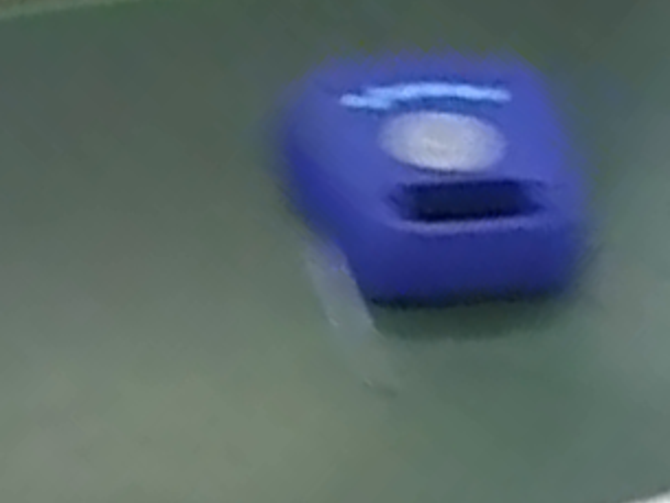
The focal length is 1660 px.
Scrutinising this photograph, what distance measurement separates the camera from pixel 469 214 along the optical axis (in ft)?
2.873

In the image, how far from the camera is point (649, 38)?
126.6 centimetres

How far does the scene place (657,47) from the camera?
126.9 cm

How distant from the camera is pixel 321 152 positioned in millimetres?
963

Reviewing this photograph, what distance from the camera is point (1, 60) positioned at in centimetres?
104.2

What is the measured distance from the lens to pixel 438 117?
3.124 ft

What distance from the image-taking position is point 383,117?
3.131 ft

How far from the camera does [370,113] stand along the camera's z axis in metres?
0.956

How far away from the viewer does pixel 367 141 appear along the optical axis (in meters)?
0.945
